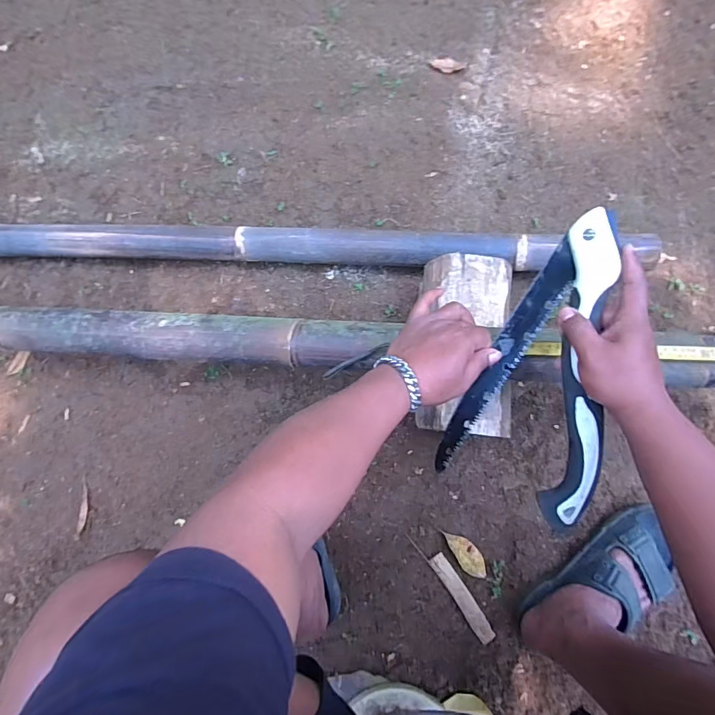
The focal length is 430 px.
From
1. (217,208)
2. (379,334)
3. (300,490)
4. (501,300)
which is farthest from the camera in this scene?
(217,208)

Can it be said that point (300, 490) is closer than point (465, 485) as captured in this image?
Yes

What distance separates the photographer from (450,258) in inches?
25.48

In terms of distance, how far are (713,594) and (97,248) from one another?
0.913 metres

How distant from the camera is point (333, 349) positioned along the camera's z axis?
590 mm

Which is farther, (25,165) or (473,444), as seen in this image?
(25,165)

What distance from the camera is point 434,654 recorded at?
690mm

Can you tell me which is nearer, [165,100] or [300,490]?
[300,490]

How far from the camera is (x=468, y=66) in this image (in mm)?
854

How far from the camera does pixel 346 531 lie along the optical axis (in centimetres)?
71.6

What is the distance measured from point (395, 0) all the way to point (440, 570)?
1094 mm

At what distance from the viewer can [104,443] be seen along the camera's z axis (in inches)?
29.18

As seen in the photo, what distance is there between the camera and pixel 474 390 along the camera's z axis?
1.646 feet

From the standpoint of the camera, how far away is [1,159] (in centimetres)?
83.6

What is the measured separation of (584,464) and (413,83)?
2.545 ft

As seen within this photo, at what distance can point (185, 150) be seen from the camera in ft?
2.717

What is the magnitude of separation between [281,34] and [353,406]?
0.874 meters

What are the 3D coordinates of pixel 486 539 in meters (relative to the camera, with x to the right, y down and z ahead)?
(0.210, 0.299, 0.715)

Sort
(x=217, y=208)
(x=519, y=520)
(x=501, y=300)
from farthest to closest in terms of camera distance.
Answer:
(x=217, y=208) → (x=519, y=520) → (x=501, y=300)

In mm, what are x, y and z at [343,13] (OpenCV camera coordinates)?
(-30, -710, 880)

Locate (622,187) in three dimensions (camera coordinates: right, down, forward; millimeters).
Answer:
(492, -317, 811)

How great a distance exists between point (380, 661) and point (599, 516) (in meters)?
0.420

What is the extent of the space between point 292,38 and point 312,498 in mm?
947
